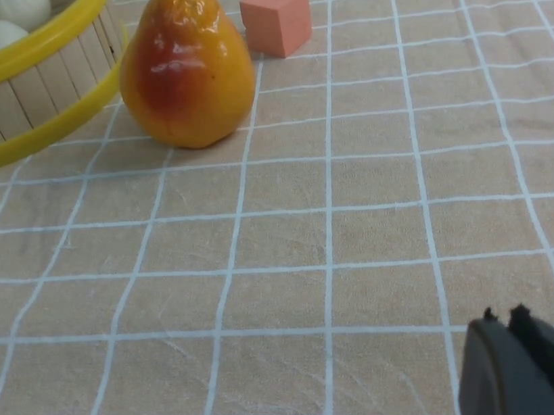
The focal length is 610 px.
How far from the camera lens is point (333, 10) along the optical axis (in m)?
0.503

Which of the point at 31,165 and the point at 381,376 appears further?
the point at 31,165

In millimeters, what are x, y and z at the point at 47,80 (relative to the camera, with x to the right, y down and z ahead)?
(-151, -84, 403)

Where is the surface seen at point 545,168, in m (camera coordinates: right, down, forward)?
(0.142, -0.021, 0.330)

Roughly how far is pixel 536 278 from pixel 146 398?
181 mm

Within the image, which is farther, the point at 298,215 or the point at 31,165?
the point at 31,165

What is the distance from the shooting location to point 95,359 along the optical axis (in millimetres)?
284

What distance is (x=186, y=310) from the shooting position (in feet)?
0.973

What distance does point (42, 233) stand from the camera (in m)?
0.357

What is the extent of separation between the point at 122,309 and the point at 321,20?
0.299m

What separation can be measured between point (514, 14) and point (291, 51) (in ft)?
0.529

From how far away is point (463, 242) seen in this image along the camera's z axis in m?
0.301

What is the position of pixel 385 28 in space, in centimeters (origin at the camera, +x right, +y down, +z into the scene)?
(8.1, -13.5, 46.8)

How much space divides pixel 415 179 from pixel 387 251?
56 millimetres

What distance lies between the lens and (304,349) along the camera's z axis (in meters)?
0.271

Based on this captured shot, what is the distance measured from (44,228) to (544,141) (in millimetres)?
290

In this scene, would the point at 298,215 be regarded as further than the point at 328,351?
Yes

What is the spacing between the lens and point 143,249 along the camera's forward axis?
0.334 m

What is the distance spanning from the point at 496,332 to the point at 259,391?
0.172 m

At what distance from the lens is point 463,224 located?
31.0 centimetres

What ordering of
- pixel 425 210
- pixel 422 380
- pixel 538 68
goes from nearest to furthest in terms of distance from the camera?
pixel 422 380, pixel 425 210, pixel 538 68

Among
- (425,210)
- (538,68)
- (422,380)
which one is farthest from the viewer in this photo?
(538,68)

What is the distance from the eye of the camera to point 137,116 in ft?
1.192
